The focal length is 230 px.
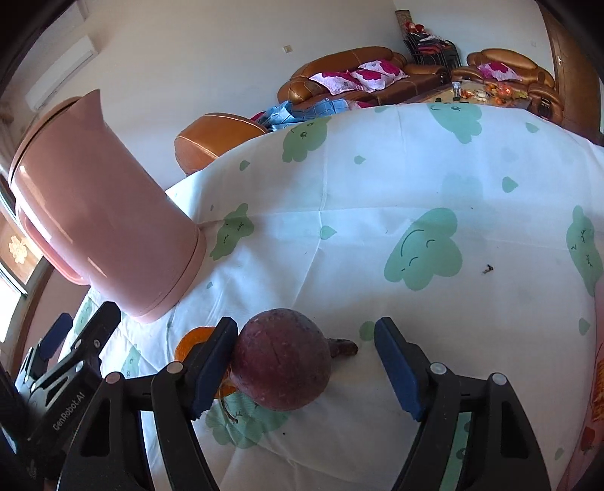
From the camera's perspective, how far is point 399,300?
0.408 ft

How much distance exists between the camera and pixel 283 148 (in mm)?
196

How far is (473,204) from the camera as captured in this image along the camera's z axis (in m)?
0.127

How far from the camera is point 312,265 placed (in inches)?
6.52

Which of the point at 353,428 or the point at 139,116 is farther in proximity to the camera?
the point at 139,116

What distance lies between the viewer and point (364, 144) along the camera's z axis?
0.527 ft

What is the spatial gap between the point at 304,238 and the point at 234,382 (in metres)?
0.121

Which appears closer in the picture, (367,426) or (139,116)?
(367,426)

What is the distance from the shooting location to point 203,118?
3.326 feet

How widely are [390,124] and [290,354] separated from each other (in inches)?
6.77

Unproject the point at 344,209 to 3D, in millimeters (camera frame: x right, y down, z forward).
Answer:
(30, -38, 172)

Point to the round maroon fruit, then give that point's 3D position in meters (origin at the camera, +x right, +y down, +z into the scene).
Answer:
(281, 365), at (-0.009, 0.040, 0.082)

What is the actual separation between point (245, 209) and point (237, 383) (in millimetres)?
166

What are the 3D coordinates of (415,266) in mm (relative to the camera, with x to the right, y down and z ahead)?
(67, 4, 130)

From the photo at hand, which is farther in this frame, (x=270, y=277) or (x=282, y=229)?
(x=282, y=229)

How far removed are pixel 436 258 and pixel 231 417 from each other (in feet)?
0.520

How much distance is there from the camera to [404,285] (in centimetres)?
12.8

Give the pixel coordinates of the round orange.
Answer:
(190,342)

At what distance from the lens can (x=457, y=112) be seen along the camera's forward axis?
120 mm
